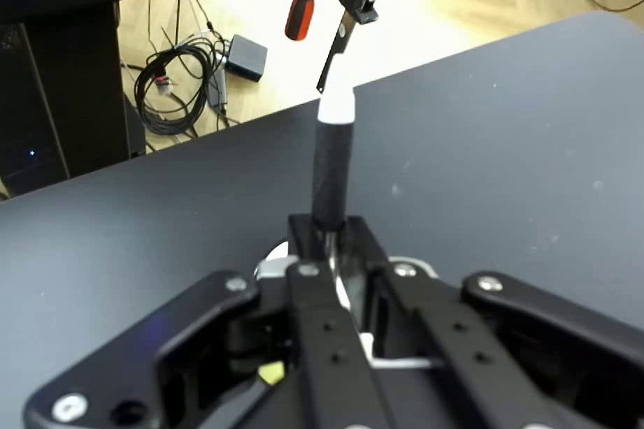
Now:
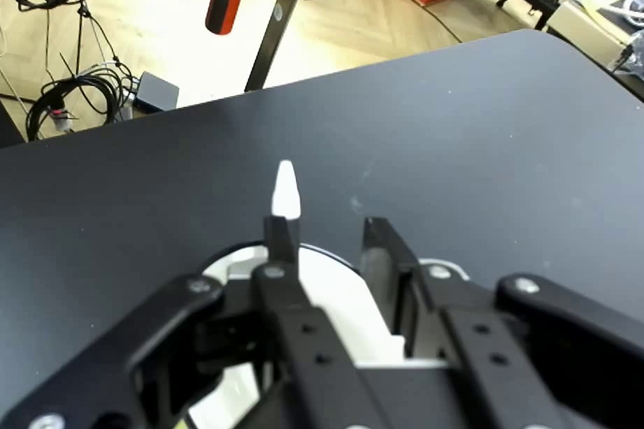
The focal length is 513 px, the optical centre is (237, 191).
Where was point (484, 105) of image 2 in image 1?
[527, 96]
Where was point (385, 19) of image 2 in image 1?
out of view
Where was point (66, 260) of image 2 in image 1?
[187, 233]
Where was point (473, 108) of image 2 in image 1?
[515, 100]
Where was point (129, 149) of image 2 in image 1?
[226, 152]
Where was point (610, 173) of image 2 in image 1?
[643, 156]
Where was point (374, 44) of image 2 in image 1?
out of view
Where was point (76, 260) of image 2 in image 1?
[193, 234]
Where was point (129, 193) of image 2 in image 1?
[226, 186]
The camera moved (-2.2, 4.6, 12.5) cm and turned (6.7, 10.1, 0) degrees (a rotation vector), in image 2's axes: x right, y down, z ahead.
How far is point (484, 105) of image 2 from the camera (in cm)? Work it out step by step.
In image 1: (527, 96)
Lens distortion: small
With the camera's turn undone = (527, 96) rotated by (-6.7, -10.1, 0) degrees = (414, 162)
Parallax in x = 414 - 484 = -70 px
Pixels from centre = 414 - 237 = 177 px
Depth = (focal length * move right - pixels from centre * move ahead) / parallax = (513 * (-2.2) - 177 * 12.5) / (-70) = (-1128.6 - 2212.5) / (-70) = -3341.1 / (-70) = 47.7 cm
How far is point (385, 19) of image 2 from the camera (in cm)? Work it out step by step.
In image 1: out of view, so can't triangulate
Depth by eye ≈ 211.1 cm
